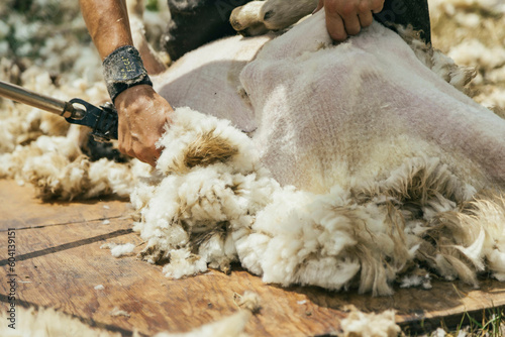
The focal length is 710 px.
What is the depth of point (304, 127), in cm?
96.6
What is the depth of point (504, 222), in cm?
87.0
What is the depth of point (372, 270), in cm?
84.0
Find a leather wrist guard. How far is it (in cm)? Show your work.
Position in the image: (124, 71)
Edges: (110, 98), (134, 48)
Apparent size = √((134 − 110)² + (98 − 48)²) = 55 px
Actual size ≈ 8.2 cm
Depth = focal length × actual size / apparent size = 710 × 8.2 / 55 = 105.9 cm
